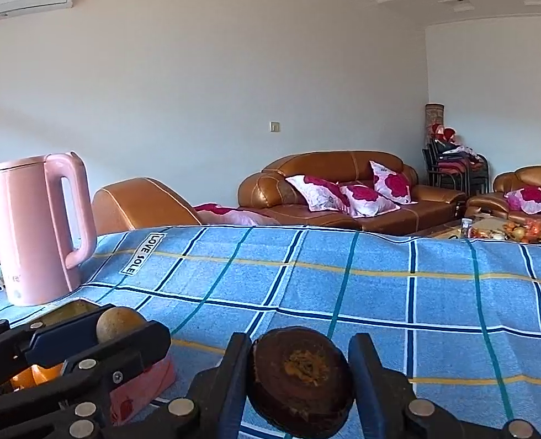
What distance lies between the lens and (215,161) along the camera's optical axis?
263.0cm

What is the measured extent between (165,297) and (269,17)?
2982mm

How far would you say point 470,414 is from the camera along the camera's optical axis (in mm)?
178

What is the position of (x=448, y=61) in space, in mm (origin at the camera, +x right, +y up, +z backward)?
(2281, 2170, -3697)

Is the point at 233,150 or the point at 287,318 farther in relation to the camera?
the point at 233,150

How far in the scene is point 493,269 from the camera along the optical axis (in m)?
0.327

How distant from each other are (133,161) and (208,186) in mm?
628

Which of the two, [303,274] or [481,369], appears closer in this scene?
[481,369]

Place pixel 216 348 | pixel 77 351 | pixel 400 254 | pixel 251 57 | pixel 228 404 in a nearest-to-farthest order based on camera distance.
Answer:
1. pixel 228 404
2. pixel 77 351
3. pixel 216 348
4. pixel 400 254
5. pixel 251 57

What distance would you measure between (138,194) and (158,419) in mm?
1370

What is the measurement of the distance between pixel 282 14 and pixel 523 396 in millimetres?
3289

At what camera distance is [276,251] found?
44.4cm

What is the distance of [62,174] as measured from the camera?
419mm

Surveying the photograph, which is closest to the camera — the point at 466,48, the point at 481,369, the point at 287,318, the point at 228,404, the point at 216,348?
the point at 228,404

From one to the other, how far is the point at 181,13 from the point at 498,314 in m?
2.798

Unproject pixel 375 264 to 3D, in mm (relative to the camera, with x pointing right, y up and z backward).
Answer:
(125, -53, -389)

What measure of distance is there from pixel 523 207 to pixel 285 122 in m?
2.333

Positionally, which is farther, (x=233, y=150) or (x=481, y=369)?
(x=233, y=150)

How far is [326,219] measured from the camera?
217.2cm

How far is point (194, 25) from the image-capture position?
234.1 cm

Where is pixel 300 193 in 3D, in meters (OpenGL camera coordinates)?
(0.216, 0.190, -2.490)

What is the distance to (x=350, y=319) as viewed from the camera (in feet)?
1.055

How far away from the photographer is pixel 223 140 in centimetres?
264.0
